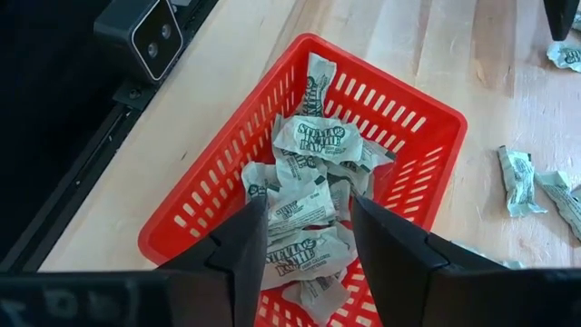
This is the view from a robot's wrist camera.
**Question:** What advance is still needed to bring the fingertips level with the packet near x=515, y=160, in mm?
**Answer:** About 115 millimeters.

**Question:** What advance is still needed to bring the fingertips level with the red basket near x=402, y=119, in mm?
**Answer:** About 91 millimeters.

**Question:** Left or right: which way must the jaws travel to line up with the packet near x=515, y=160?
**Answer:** From what I can see, right.

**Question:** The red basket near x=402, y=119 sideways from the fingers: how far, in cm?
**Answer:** From here, 6.2 centimeters right.

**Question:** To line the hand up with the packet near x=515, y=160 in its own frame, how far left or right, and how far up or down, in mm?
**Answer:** You'd move 162 millimeters right and 22 millimeters down.

